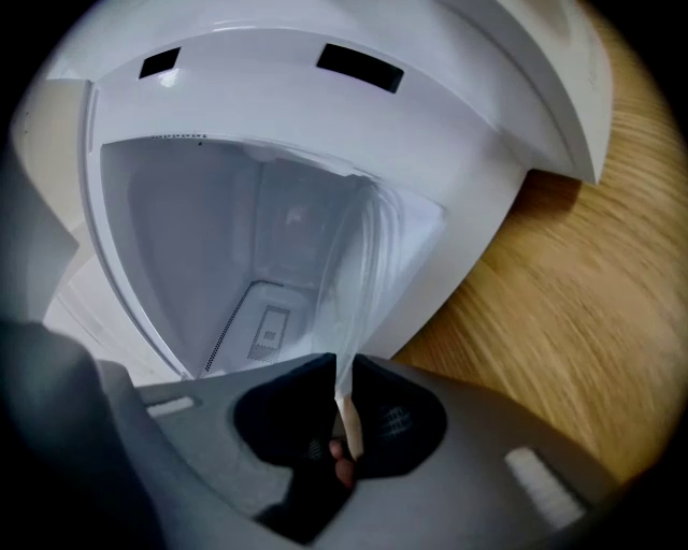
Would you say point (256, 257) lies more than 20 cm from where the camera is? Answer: yes
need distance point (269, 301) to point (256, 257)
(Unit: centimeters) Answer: Around 11 cm, point to point.
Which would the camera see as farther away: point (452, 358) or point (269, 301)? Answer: That would be point (269, 301).
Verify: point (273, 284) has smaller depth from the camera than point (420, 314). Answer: no
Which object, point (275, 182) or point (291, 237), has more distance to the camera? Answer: Looks like point (291, 237).
